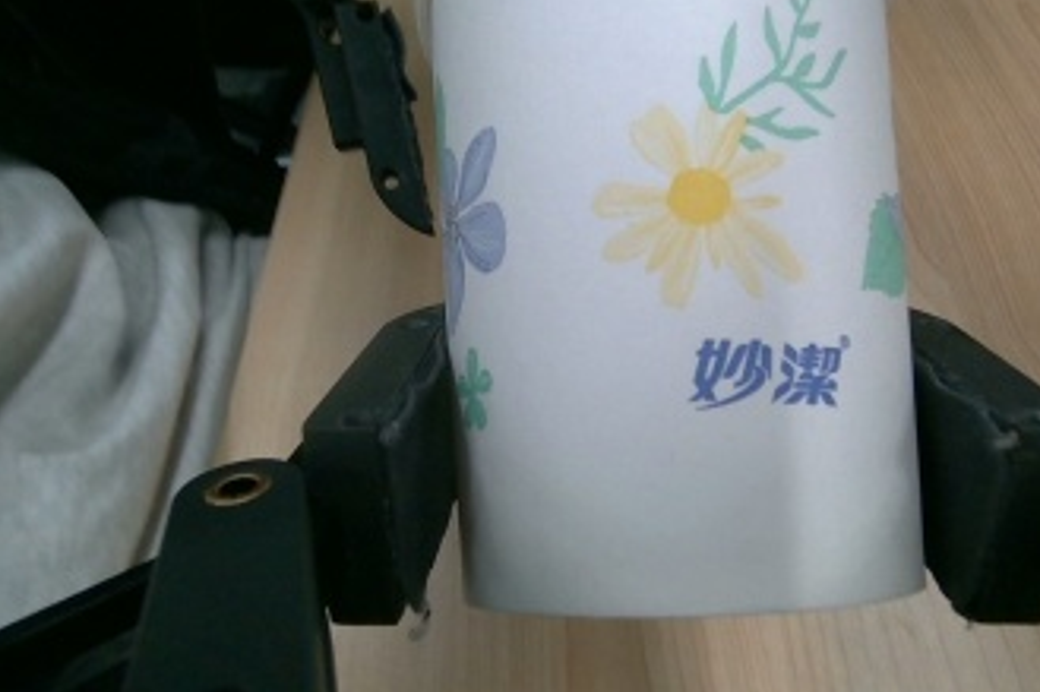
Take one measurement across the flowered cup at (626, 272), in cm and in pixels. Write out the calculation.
True size: about 5.4 cm
Endpoints: (446, 286), (903, 251)
Size in the image = sqrt((903 - 446)^2 + (286 - 251)^2) = 458 px
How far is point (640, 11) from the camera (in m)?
0.07
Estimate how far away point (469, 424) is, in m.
0.08
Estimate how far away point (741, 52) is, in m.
0.07
